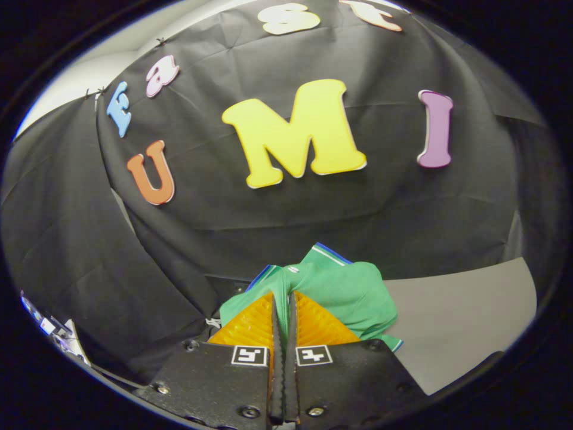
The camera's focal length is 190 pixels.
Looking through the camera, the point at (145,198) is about 28.7 in away.
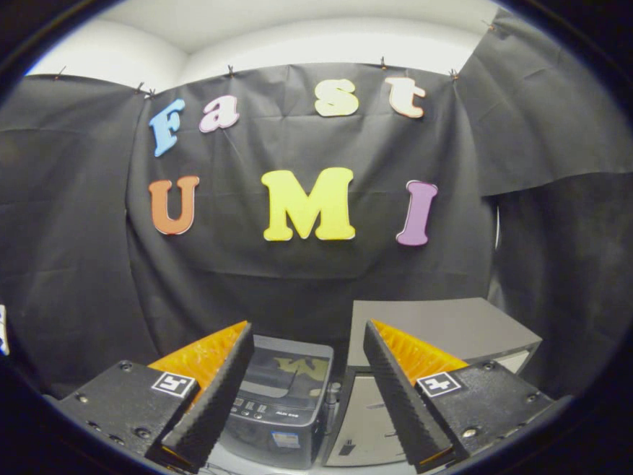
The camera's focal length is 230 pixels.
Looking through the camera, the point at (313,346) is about 17.6 in away.
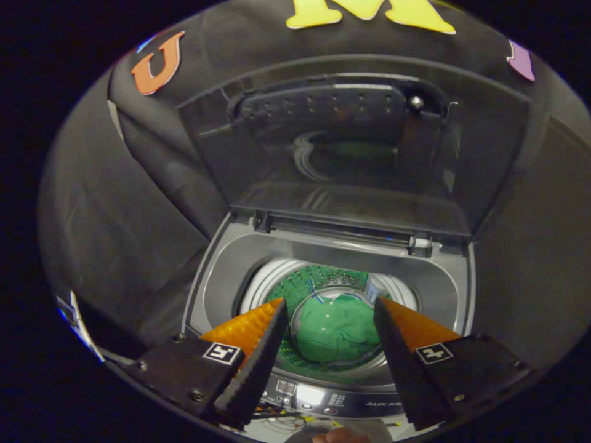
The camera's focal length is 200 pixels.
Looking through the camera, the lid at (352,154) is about 6.9 in away.
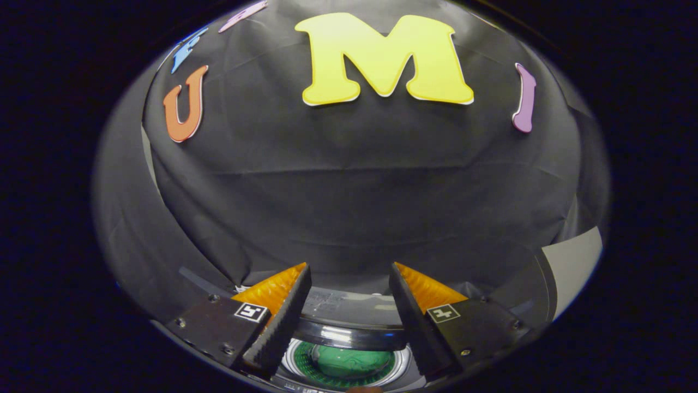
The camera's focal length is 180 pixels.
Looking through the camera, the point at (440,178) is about 14.5 in away.
